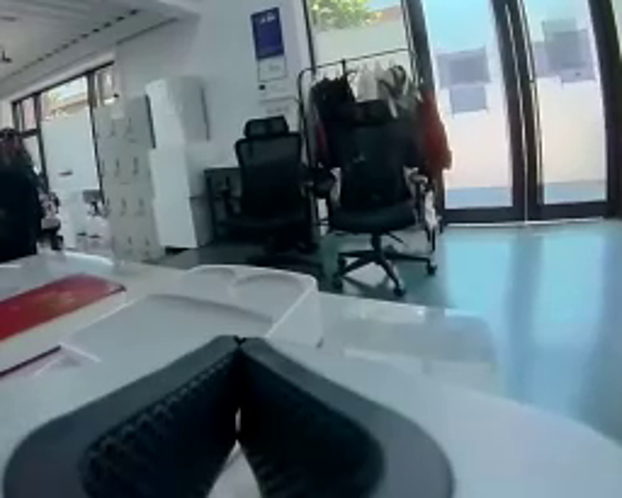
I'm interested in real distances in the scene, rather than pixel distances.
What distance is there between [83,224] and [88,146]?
1.074 meters

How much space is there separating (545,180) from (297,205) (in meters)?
2.129

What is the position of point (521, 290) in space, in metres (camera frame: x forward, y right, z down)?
(2.115, 1.234, 0.277)

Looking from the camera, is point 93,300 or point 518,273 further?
point 518,273

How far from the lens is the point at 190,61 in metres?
3.208

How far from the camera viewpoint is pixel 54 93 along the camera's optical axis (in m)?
4.188

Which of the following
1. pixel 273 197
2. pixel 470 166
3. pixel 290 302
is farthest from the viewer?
pixel 470 166

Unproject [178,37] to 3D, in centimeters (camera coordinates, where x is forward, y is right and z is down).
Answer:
(316.1, -133.0, -213.9)

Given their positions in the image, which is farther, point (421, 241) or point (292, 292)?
point (421, 241)

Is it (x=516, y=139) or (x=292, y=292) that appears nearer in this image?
(x=292, y=292)

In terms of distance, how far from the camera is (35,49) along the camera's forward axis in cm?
341.6

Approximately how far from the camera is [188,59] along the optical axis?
3213 mm

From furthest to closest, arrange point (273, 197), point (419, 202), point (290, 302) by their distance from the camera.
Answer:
point (273, 197) → point (419, 202) → point (290, 302)

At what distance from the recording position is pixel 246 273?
0.497 metres

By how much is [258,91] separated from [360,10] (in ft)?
3.869

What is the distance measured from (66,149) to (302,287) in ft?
17.571

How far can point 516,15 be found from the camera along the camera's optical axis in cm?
250.0

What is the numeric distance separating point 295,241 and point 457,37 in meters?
2.184

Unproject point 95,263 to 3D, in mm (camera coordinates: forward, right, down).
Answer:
(850, -542, 56)

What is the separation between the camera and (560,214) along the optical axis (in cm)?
293.5

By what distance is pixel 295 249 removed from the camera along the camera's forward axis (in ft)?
9.278

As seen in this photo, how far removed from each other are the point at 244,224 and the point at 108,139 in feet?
7.234

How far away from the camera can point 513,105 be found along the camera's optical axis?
109.09 inches
